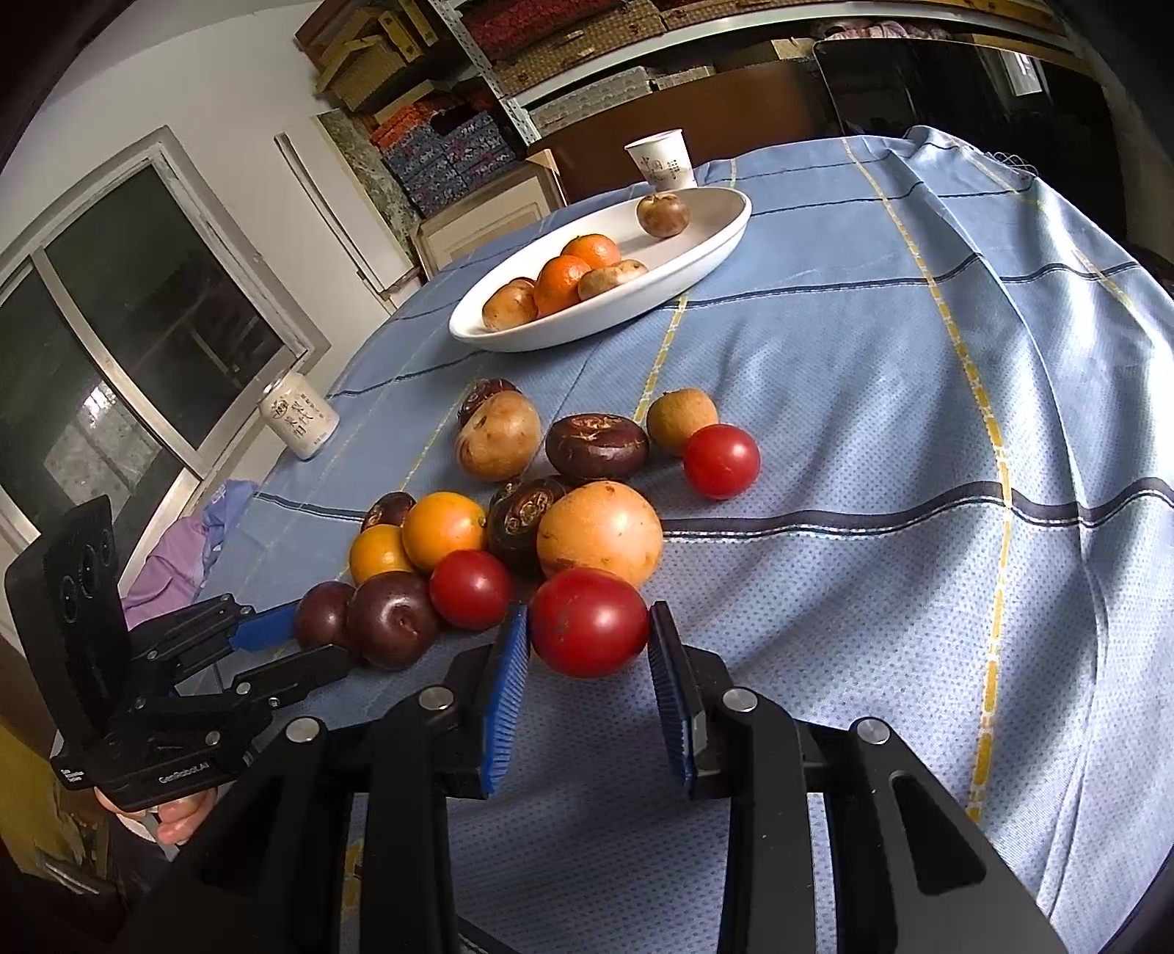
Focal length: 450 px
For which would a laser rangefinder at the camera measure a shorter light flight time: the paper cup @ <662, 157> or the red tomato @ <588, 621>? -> the red tomato
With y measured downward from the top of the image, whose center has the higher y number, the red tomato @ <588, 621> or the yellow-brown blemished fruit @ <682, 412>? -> the red tomato
